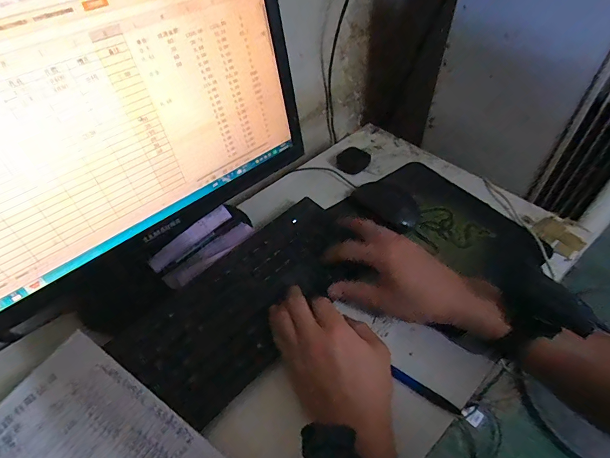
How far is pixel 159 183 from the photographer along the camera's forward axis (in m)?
0.40

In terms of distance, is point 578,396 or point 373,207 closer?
point 578,396

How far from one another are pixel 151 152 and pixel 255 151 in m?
0.13

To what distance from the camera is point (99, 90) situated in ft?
1.08

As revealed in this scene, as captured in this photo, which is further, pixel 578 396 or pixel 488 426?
pixel 488 426

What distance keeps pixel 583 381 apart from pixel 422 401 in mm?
150

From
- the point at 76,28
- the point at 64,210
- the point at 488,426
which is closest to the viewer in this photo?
the point at 76,28

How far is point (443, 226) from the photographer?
1.736 feet

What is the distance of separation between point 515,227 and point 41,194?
55.8 centimetres

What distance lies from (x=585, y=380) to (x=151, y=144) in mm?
480

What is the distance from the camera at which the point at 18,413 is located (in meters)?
0.35

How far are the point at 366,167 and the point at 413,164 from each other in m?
0.08

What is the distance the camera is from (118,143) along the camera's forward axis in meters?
0.36

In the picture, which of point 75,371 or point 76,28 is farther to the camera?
point 75,371

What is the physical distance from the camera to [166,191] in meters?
0.41

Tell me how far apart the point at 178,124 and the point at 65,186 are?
0.12m

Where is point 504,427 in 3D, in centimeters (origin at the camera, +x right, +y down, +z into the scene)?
(53.6, 53.4, 100.5)

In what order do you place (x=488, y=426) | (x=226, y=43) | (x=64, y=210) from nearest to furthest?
1. (x=64, y=210)
2. (x=226, y=43)
3. (x=488, y=426)

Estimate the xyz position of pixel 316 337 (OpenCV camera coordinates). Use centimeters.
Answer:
(1.1, 10.4, 35.9)

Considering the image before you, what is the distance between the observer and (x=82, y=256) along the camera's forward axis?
38.1cm

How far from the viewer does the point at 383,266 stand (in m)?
0.40

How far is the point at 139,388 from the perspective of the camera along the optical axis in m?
0.36

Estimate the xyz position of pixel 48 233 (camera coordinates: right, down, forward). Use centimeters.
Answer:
(-24.0, 0.4, 35.0)
